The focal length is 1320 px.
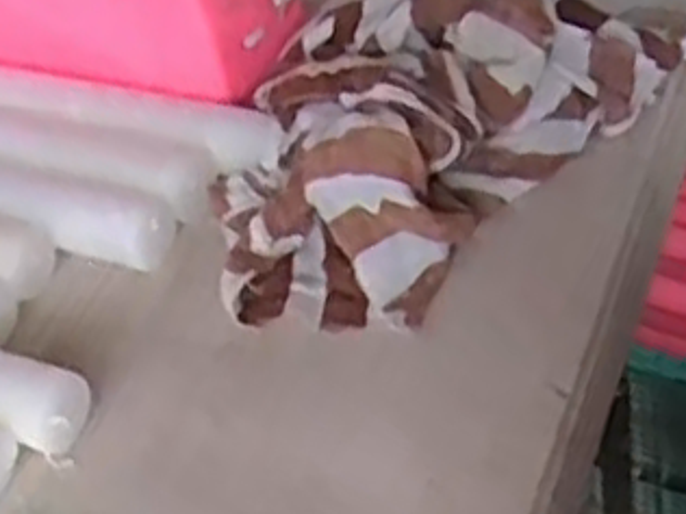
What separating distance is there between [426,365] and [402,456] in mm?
39

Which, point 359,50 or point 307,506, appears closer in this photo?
point 307,506

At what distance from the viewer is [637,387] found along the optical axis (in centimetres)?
104.4

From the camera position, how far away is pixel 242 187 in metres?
0.527

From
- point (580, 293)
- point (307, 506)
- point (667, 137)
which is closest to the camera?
point (307, 506)

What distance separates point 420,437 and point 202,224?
0.137 meters

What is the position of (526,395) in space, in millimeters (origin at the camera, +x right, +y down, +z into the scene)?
(63, 48, 452)

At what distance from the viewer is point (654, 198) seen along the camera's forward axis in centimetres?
52.7

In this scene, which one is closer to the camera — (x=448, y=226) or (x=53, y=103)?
(x=448, y=226)

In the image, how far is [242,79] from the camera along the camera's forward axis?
568mm

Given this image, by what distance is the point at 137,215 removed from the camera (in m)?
0.517

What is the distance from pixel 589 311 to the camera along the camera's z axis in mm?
482

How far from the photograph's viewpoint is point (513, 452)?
43.9 centimetres

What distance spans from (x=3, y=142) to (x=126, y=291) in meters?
0.103

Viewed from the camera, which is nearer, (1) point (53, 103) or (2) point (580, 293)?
(2) point (580, 293)

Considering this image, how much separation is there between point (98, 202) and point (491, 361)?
171mm

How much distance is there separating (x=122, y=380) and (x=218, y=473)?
2.16 inches

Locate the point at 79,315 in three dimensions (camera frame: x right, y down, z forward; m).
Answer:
(-0.101, 0.022, 0.510)

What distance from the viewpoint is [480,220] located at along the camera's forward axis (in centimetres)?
50.9

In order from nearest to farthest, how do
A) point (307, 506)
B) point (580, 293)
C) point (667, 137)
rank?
point (307, 506), point (580, 293), point (667, 137)

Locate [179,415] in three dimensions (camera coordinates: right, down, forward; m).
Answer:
(-0.058, 0.056, 0.470)

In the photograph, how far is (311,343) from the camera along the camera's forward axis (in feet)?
1.585

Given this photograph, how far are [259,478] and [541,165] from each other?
0.168 meters
